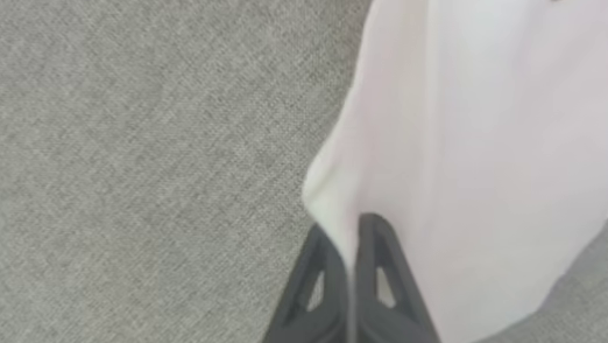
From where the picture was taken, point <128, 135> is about 18.8 centimetres away.
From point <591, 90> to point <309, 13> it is 7.9 centimetres.
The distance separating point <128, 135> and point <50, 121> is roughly 2.9 centimetres.
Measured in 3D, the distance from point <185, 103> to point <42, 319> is 9.5 centimetres.
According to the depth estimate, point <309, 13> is 16.5 centimetres from the camera.
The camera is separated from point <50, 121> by 19.8 centimetres.
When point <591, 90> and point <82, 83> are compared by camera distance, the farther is point <82, 83>.
